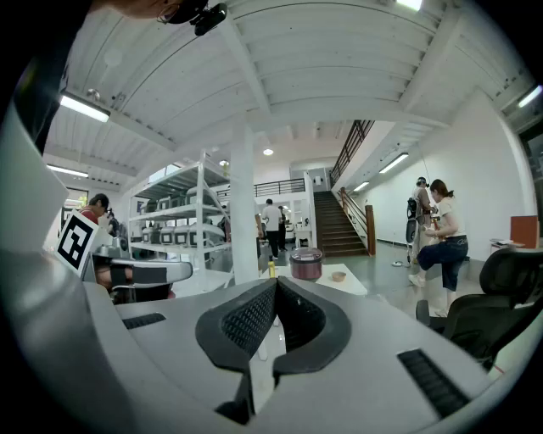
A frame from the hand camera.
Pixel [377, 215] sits 4.2 metres from the camera.
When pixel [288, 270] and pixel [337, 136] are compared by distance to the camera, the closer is pixel [288, 270].
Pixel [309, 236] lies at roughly 3.4 metres from the camera.
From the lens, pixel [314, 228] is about 3.2 metres away.
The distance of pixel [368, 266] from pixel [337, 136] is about 7.8 metres.
